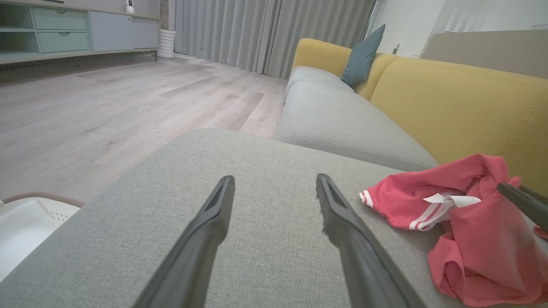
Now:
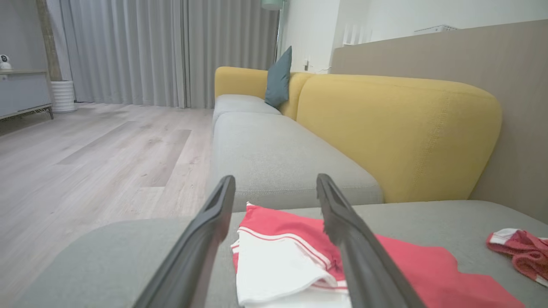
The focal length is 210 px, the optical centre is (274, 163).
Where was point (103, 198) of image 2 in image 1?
[190, 128]
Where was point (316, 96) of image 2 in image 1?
[398, 79]
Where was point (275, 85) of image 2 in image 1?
[356, 63]
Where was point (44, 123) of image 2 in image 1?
[149, 63]
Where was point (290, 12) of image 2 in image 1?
out of view
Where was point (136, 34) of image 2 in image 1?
out of view
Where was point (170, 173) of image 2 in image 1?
[242, 123]
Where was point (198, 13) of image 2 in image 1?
out of view
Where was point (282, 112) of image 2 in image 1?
[357, 91]
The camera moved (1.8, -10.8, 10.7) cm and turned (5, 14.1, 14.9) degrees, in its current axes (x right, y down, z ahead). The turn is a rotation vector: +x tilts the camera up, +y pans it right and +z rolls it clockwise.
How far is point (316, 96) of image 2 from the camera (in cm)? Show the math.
In image 1: (398, 79)
Lens distortion: small
Without the rotation = (398, 79) rotated by (-5, -14.1, -14.9) degrees = (314, 87)
Parallax in y = 87 - 96 = -9 px, too small to triangulate
Depth ~ 131.5 cm
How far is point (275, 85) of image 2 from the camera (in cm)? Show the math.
In image 1: (356, 63)
Lens distortion: small
Without the rotation = (356, 63) rotated by (-5, -14.1, -14.9) degrees = (276, 79)
Parallax in y = 79 - 85 = -6 px, too small to triangulate
Depth ~ 188.2 cm
